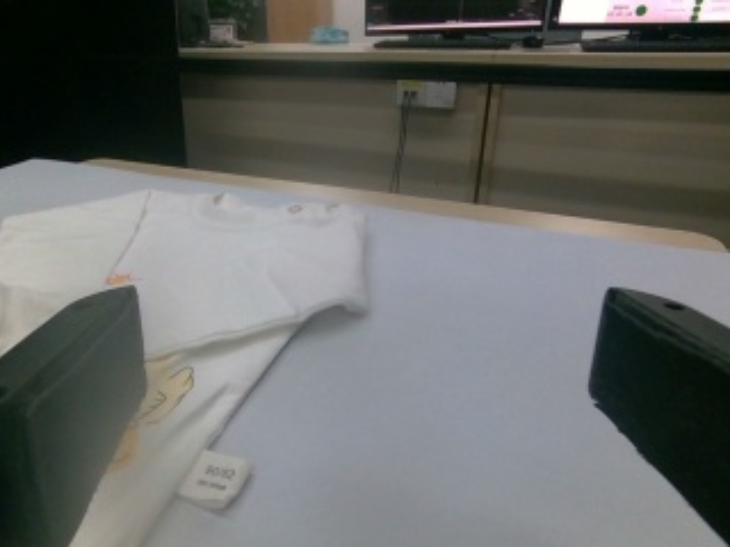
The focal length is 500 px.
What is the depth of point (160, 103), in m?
1.349
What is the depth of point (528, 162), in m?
1.445
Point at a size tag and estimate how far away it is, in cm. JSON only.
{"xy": [213, 484], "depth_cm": 19.4}
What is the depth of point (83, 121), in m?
1.109
